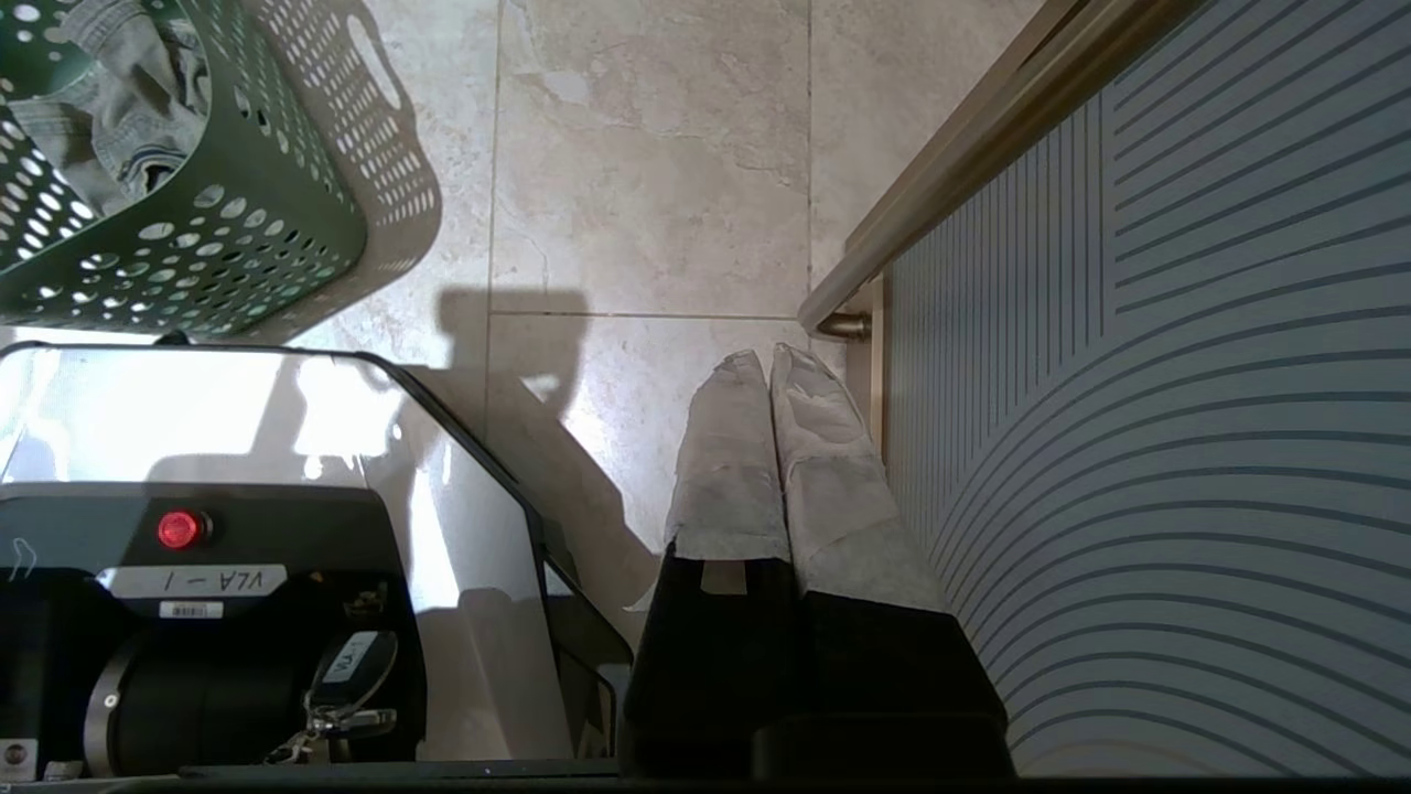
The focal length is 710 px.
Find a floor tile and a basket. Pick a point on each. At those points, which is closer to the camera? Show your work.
Floor tile: at (654, 89), depth ≈ 74.2 cm
Basket: at (243, 235), depth ≈ 51.9 cm
Compare the depths: 51.9 < 74.2
Answer: basket
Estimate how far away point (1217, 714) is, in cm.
23.8
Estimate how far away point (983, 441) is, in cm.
42.5
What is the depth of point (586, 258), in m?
0.73
